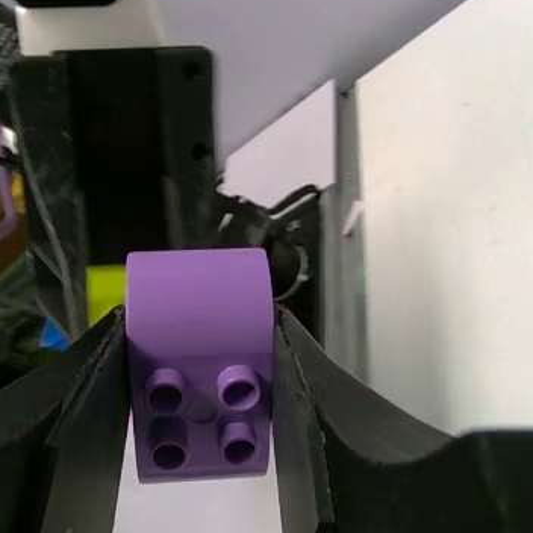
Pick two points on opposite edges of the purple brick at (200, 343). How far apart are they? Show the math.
Physical span ≈ 5.3 cm
Edge pixels: (198, 250), (204, 477)
Apparent span = sqrt((204 - 198)^2 + (477 - 250)^2) = 227 px
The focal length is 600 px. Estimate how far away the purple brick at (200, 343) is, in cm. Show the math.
Depth = focal length * physical span / apparent span = 600 * 5.3 / 227 = 14.0 cm
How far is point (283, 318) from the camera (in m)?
0.133
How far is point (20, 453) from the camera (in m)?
0.066
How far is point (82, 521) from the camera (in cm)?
9.3
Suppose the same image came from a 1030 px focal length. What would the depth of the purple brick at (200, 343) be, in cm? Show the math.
Depth = focal length * physical span / apparent span = 1030 * 5.3 / 227 = 24.0 cm
